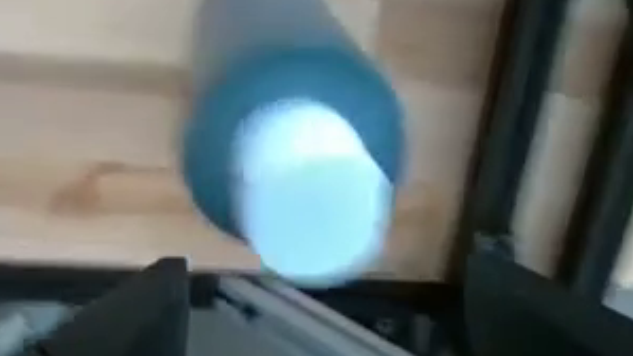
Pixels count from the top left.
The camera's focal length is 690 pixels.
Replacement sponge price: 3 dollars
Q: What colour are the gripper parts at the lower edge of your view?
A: Black
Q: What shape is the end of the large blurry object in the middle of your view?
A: Roughly round
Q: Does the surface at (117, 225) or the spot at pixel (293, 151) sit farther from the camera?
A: the surface at (117, 225)
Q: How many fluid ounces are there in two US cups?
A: Two US cups hold 16 US fluid ounces.
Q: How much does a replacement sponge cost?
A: 3 dollars
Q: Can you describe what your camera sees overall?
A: A blurry, rounded object in blue-grey with a bright whitish area fills the middle of the view. Behind it is a light wooden surface with dark bars along the right and bottom, and dark gripper parts show at the lower edge.
